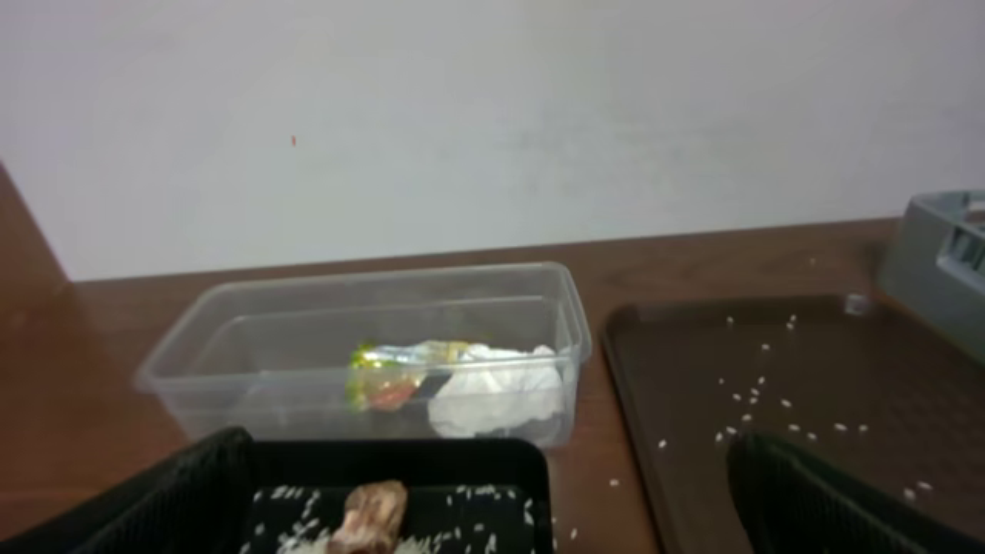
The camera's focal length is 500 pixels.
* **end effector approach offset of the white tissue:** 21cm
